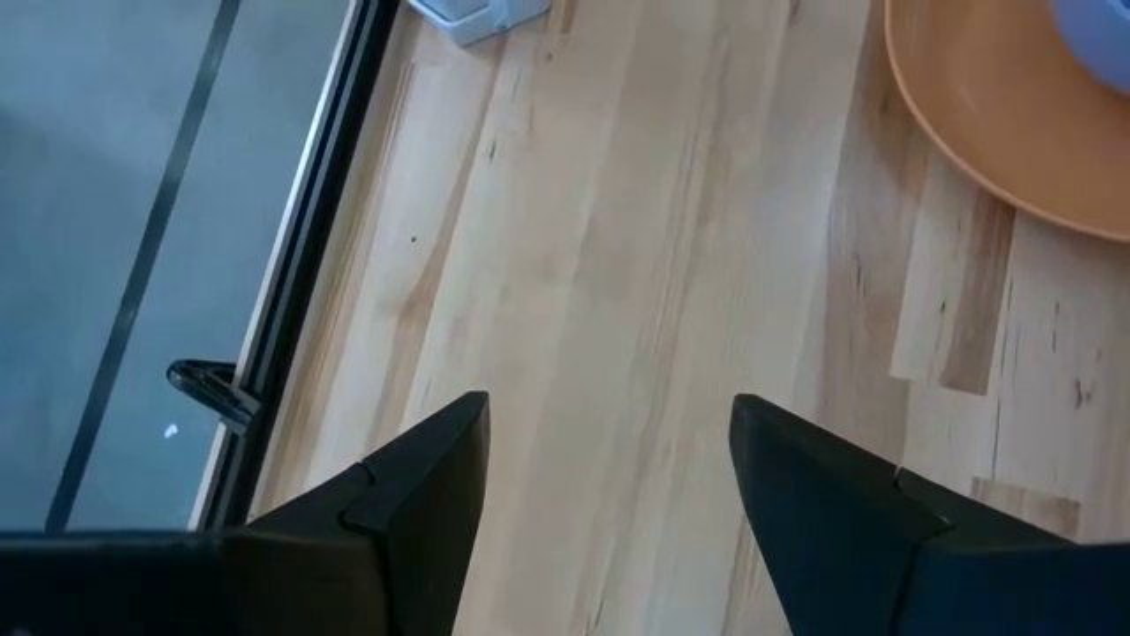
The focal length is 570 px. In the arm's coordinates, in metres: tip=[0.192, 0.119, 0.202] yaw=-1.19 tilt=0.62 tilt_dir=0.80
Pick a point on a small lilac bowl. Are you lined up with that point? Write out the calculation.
Small lilac bowl: pixel (1088, 37)
Where the gripper would land, going straight down: (703, 438)
Error right in the picture ≈ 0.192 m
Error up in the picture ≈ 0.183 m
Picture right, in the arm's axes = (cos(yaw), sin(yaw)) = (cos(-1.19), sin(-1.19)) = (0.372, -0.928)
Picture up, in the arm's axes = (-sin(yaw), cos(yaw)) = (0.928, 0.372)
Move = error right × picture right + error up × picture up = 0.192 × (0.372, -0.928) + 0.183 × (0.928, 0.372) = (0.241, -0.110) m
Goal = tip + move = (0.192, 0.119) + (0.241, -0.110) = (0.433, 0.009) m
Distance to move = √(0.241² + (-0.110)²) = 0.265 m
Lined up (within 0.02 m)? 0.265 ≥ 0.02, so no
